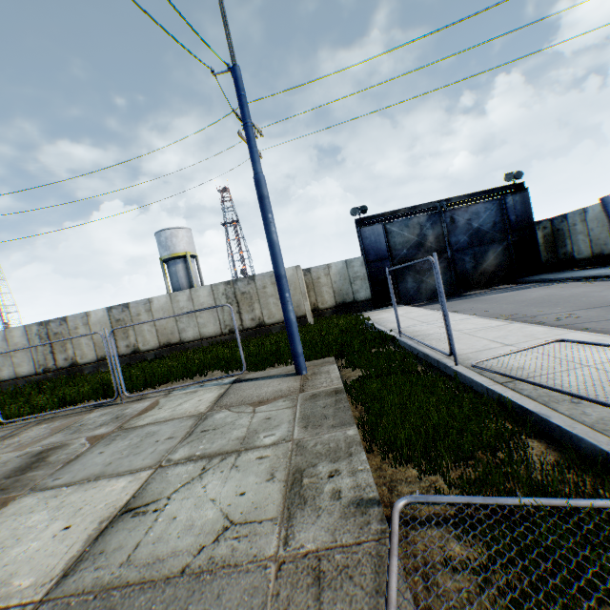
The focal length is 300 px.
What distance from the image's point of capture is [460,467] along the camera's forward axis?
10.0 ft

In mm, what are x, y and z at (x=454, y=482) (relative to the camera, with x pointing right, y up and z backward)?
(1439, -1714, -2941)

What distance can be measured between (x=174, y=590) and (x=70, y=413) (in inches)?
356

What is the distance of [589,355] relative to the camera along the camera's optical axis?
4.99 m

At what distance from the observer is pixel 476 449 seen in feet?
11.0

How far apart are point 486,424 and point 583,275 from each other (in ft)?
52.1

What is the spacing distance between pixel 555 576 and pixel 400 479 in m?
1.40

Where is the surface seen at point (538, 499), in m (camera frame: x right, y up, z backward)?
(1.79, -1.50, -2.35)

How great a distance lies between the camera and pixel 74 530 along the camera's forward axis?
3301 mm

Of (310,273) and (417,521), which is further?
(310,273)

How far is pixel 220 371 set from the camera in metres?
11.0

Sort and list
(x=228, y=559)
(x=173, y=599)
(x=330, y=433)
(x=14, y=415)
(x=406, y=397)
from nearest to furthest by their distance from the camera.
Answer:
(x=173, y=599) < (x=228, y=559) < (x=330, y=433) < (x=406, y=397) < (x=14, y=415)

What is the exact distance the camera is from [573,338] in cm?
600

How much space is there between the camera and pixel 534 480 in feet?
8.64

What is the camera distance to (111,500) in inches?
147

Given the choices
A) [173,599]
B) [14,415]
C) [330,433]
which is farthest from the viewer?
[14,415]

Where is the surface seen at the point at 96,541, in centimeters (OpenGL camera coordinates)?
(-207, -236, -304)

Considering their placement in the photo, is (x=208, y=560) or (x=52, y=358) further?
(x=52, y=358)

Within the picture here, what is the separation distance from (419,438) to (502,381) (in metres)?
1.95

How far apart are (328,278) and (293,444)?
16539 millimetres

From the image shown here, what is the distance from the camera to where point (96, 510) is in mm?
3594

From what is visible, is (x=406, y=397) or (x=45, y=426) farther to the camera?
(x=45, y=426)

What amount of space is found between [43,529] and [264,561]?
2.89 meters
